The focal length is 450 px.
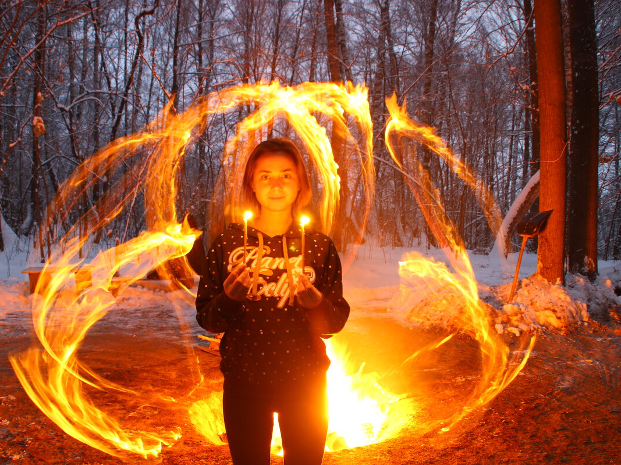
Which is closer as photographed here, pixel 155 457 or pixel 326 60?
pixel 155 457

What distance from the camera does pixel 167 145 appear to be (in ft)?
40.1

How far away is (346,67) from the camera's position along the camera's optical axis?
42.6ft

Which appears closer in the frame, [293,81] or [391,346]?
[391,346]

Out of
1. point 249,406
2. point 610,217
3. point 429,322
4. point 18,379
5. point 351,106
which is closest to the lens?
point 249,406

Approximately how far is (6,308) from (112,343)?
340 cm

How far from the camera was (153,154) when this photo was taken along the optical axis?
477 inches

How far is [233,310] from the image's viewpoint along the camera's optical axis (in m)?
1.92

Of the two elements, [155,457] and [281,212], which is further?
[155,457]

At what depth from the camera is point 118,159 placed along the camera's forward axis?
18.9m

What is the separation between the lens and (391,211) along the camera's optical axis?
24665 mm

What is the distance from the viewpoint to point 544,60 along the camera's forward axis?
797 cm

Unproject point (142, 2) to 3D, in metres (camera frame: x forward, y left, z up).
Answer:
(18.17, 6.86, 9.44)

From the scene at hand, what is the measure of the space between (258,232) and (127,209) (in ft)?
64.7

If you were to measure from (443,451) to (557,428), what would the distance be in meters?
1.13

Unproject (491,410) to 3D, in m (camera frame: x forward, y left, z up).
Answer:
(4.10, -1.64, -1.61)

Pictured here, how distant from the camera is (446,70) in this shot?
17.0 meters

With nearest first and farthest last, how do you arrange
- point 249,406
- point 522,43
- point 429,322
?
point 249,406, point 429,322, point 522,43

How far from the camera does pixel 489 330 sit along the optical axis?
23.1ft

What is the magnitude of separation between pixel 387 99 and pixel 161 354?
11.6m

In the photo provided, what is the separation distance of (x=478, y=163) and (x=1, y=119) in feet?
75.0

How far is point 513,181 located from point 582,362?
2373 cm

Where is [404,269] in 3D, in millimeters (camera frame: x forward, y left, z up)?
(12073, -2509, -992)
